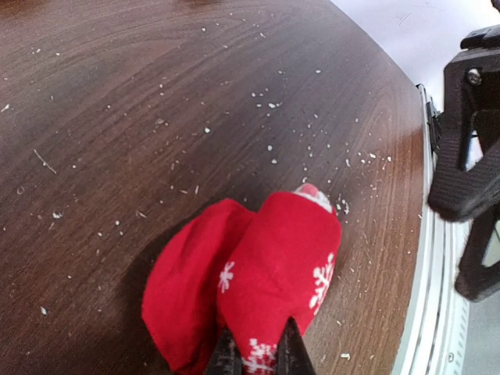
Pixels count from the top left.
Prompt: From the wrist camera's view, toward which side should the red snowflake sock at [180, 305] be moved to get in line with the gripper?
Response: Right

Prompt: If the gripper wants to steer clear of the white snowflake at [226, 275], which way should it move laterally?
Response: Right

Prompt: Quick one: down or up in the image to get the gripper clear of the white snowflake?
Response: Down

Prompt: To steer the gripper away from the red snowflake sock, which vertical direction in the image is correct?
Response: Down

